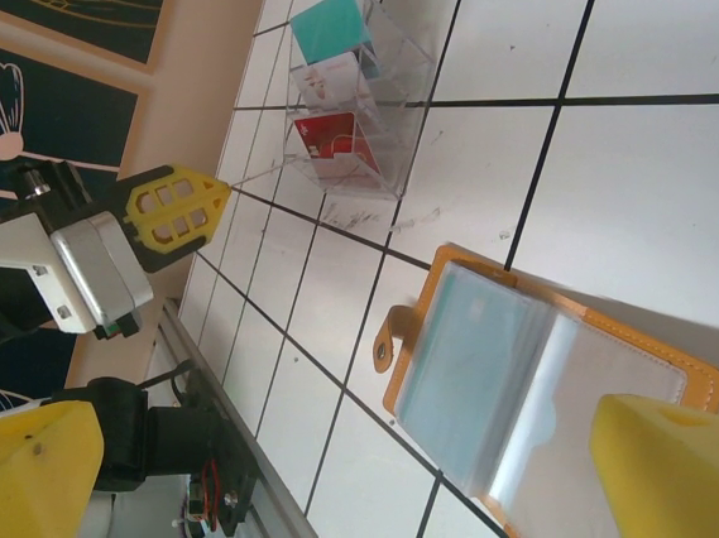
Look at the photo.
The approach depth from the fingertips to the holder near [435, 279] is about 18 centimeters.
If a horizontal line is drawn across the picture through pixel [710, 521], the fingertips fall above it.
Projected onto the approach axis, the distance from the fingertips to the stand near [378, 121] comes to 25 centimeters.
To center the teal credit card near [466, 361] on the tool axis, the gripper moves 6 centimeters right and 9 centimeters down.
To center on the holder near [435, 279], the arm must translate right.
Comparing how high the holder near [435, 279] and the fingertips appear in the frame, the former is higher.
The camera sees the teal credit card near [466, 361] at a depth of 24 centimeters.
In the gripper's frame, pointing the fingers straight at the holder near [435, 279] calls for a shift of 6 centimeters right and 7 centimeters down.
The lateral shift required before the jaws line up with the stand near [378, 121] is 3 centimeters right.
